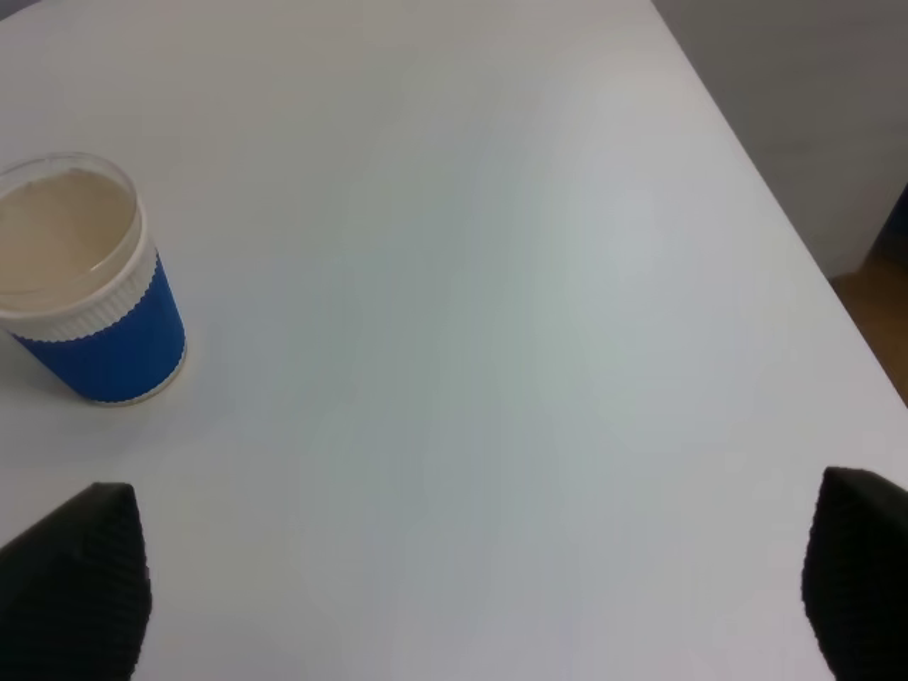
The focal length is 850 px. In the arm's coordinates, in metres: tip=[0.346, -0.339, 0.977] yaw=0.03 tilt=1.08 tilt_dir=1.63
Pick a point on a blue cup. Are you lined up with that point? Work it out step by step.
Blue cup: pixel (90, 284)
Spot straight below the gripper: below the picture
Error right in the picture ~ -0.151 m
Error up in the picture ~ 0.178 m
Picture right, in the arm's axes = (cos(yaw), sin(yaw)) = (cos(0.03), sin(0.03)) = (1.000, 0.030)
Picture up, in the arm's axes = (-sin(yaw), cos(yaw)) = (-0.030, 1.000)
Move = error right * picture right + error up * picture up = -0.151 * (1.000, 0.030) + 0.178 * (-0.030, 1.000) = (-0.156, 0.173) m
Target = tip + move = (0.346, -0.339) + (-0.156, 0.173) = (0.190, -0.166) m
Distance to move = sqrt((-0.156)**2 + 0.173**2) = 0.233 m
Lined up (within 0.02 m)? 0.233 >= 0.02, so no
